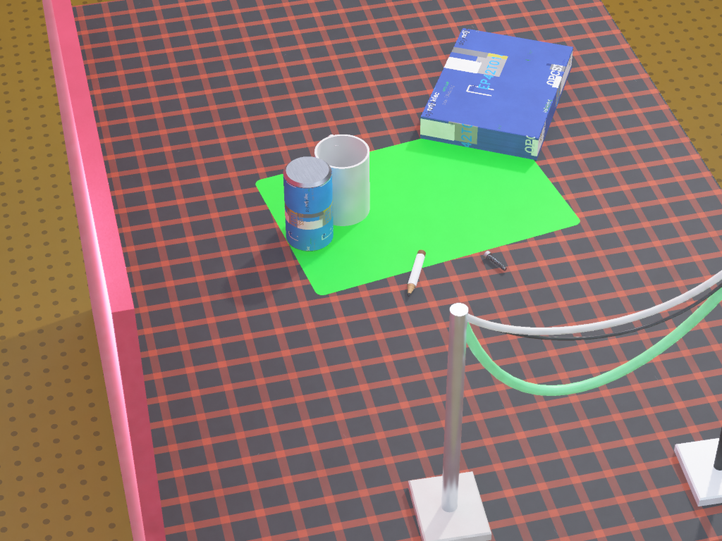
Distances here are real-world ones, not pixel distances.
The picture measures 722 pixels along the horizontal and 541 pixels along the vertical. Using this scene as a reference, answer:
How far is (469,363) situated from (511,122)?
1.514 ft

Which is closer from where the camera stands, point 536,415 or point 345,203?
point 536,415

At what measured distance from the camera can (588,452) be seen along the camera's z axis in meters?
2.00

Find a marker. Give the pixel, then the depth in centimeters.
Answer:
[416, 270], 222.2 centimeters

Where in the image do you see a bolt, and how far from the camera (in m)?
(493, 260), 2.243 m

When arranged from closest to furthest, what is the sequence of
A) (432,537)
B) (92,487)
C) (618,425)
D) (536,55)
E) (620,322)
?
1. (620,322)
2. (432,537)
3. (618,425)
4. (536,55)
5. (92,487)

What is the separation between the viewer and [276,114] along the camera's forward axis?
2.50 m

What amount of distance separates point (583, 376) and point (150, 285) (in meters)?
0.59

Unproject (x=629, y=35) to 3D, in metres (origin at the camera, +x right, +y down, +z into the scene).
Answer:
(0.635, -0.557, 3.878)

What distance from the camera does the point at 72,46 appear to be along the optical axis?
171.5 cm

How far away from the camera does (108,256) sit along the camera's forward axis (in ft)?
4.83

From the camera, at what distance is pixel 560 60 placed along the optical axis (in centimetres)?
253.0

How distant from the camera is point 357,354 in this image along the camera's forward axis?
212.2 cm

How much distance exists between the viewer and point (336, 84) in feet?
8.39

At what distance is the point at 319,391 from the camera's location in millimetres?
2074

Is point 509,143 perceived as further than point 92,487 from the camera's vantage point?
No

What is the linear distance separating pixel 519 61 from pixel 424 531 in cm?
90.9

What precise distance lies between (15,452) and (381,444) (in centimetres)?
112.7

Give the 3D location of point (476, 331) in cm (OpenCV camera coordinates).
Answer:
(15.2, 8.0, 215.2)
